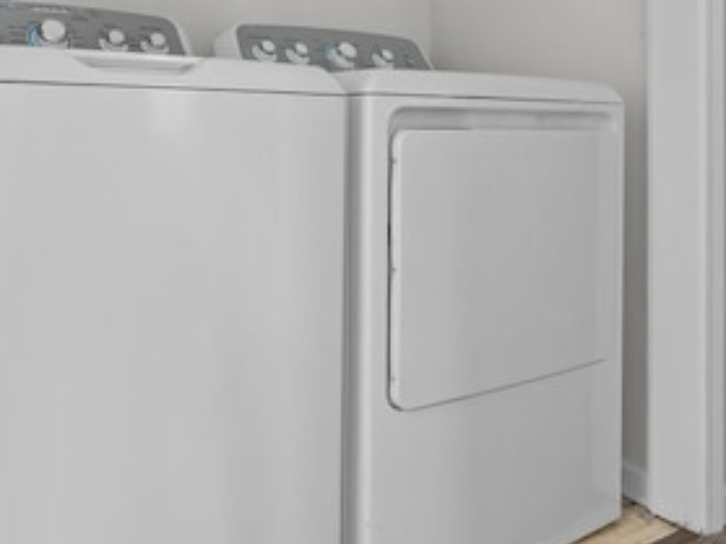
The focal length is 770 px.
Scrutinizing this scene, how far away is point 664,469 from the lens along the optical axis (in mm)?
1706

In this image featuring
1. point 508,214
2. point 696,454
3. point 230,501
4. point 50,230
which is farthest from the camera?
point 696,454

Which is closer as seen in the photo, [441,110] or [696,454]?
[441,110]

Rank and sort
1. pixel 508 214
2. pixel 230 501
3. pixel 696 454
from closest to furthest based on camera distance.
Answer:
pixel 230 501
pixel 508 214
pixel 696 454

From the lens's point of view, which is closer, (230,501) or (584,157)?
(230,501)

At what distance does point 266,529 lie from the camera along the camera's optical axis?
1177 millimetres

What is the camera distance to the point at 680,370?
1.64 meters

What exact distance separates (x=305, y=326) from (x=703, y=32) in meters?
1.00

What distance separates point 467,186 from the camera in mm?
1314

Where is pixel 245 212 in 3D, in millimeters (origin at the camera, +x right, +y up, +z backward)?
(-169, 88, -1087)

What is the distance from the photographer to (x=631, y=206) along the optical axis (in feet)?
5.73

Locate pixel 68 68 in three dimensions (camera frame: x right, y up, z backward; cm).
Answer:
(-37, 25, -92)

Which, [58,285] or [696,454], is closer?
[58,285]

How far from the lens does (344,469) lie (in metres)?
1.31

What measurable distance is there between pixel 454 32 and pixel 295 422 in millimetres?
1405

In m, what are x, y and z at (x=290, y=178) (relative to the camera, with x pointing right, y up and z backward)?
(-0.11, 0.14, -1.12)

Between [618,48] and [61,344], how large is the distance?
4.44ft

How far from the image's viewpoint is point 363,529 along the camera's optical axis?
4.24 feet

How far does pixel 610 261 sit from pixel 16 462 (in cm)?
114

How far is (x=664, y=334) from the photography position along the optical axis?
166cm

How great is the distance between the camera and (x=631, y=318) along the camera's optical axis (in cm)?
178

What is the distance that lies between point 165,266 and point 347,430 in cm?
44

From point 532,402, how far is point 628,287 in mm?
462
